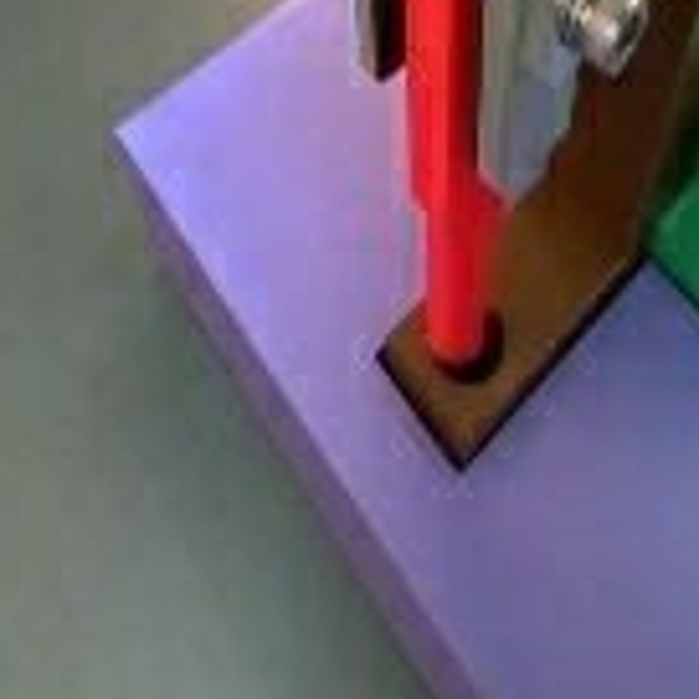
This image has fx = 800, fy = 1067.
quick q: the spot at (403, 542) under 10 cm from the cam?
no

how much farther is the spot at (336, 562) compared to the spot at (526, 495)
approximately 5.3 cm

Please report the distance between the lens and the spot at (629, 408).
approximately 20.6 cm

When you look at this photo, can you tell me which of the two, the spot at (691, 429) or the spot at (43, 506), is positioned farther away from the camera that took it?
the spot at (43, 506)

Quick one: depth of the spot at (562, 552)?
approximately 19.4 cm

